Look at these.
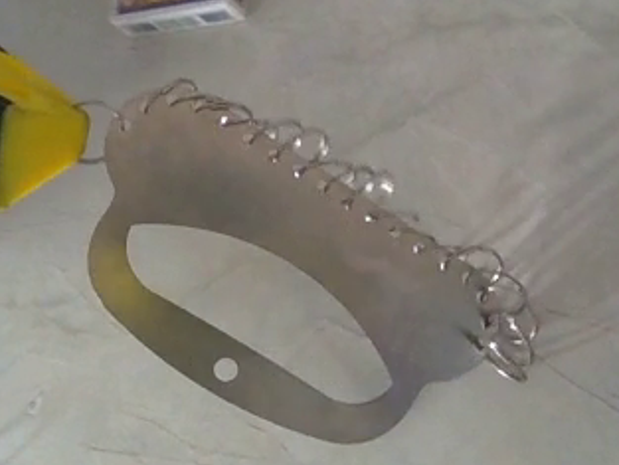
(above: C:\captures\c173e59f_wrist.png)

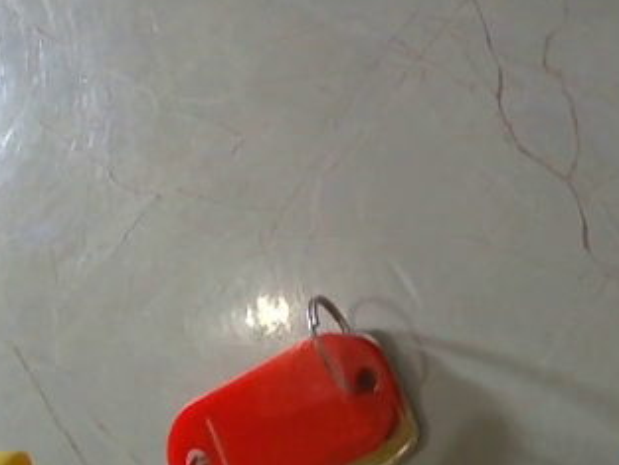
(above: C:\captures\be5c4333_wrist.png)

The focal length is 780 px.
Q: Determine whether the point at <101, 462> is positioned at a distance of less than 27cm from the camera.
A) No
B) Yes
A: B
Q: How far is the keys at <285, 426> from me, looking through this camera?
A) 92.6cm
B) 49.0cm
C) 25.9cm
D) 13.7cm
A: D
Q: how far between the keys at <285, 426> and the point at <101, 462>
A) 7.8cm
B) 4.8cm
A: B
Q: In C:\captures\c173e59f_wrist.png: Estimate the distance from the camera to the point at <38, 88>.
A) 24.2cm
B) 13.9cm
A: A
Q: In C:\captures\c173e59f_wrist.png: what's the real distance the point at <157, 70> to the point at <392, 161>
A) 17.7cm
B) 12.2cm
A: B
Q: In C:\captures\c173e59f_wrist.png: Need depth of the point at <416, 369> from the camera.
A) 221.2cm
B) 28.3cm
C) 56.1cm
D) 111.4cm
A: B
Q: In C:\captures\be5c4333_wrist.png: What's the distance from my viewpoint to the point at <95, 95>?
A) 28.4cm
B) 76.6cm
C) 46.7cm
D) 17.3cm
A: D
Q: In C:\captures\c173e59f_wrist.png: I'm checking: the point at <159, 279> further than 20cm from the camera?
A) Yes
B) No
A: A
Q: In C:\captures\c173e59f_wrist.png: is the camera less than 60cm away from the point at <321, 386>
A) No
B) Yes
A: B
